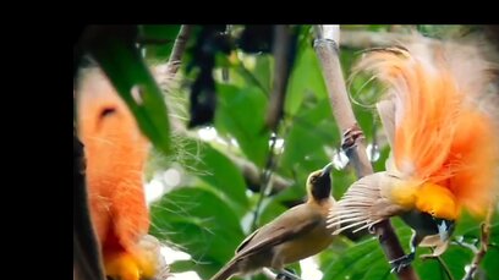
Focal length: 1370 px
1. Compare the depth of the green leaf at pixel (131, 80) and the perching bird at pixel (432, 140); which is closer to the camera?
the green leaf
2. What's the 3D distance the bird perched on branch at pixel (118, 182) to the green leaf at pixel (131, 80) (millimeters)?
476 mm
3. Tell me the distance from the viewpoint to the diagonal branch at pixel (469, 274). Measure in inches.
85.5 in
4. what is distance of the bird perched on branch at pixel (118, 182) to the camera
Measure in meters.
2.123 m
